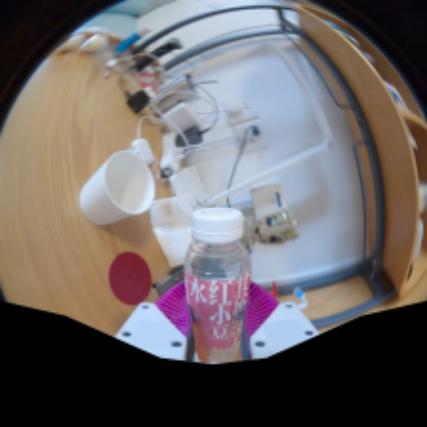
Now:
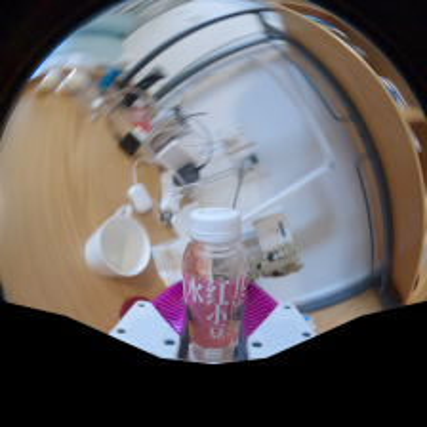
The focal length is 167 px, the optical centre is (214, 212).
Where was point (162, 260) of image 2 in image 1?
[160, 214]
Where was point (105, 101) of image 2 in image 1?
[119, 63]
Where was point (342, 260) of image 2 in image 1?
[334, 240]
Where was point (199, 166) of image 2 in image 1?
[203, 130]
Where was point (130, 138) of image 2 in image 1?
[141, 94]
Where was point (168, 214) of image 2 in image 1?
[169, 171]
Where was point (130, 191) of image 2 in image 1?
[133, 143]
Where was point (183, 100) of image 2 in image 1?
[194, 71]
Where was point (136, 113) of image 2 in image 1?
[145, 78]
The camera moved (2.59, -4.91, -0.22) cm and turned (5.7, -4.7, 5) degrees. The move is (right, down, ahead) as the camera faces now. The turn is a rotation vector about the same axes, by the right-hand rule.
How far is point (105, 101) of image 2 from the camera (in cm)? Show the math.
Match in image 1: (119, 63)
Lens distortion: too large to triangulate
Depth by eye ≈ 28.1 cm
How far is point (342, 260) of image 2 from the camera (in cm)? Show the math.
Match in image 1: (334, 240)
Lens distortion: too large to triangulate
Depth by eye ≈ 36.6 cm
